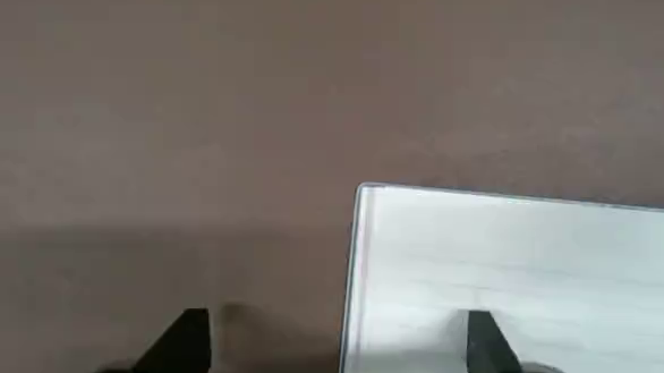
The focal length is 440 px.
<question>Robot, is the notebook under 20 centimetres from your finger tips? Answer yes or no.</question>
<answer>Yes</answer>
